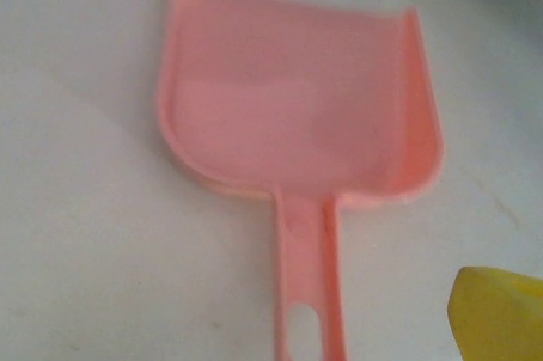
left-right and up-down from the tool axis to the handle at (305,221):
5 cm right / 7 cm down.
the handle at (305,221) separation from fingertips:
14 cm.
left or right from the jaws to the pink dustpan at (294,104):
Right.
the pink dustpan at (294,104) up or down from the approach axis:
Down.
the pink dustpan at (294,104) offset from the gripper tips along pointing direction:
16 cm.
